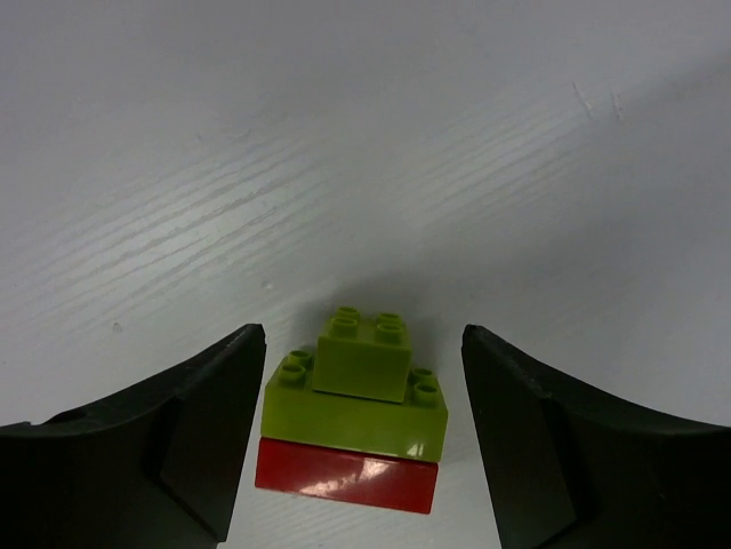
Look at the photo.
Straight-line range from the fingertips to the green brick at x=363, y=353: 0.6 cm.
